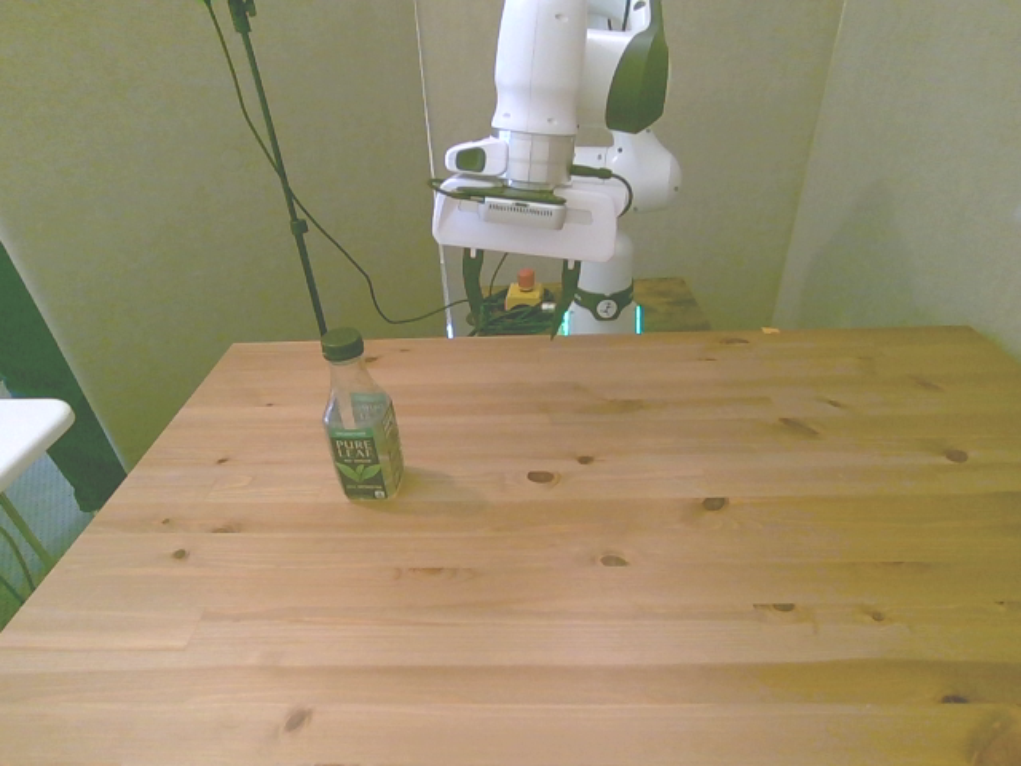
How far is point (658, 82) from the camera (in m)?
0.65
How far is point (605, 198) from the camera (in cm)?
64.9
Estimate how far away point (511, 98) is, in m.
0.60
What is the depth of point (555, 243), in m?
0.68
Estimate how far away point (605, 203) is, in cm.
65.0
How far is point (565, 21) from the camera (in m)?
0.57
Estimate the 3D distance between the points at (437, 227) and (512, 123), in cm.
13.7
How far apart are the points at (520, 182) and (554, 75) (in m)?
0.10
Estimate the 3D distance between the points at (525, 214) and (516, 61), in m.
0.15
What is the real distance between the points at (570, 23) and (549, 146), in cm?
10.5
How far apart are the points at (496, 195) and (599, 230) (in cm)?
11.3
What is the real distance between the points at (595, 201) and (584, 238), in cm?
3.9
